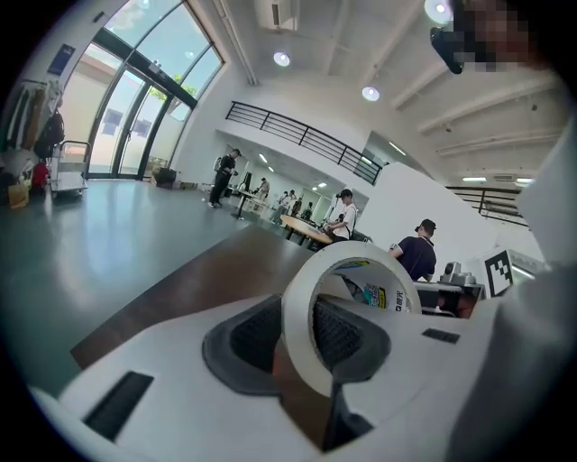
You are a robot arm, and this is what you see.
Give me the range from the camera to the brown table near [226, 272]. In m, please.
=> ~0.487 m
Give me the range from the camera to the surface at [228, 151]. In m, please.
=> ~5.625 m
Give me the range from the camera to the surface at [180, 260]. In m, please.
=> ~1.433 m
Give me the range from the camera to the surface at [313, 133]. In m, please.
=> ~4.302 m
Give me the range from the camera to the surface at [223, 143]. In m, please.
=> ~4.964 m
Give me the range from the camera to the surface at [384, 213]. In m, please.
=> ~3.522 m
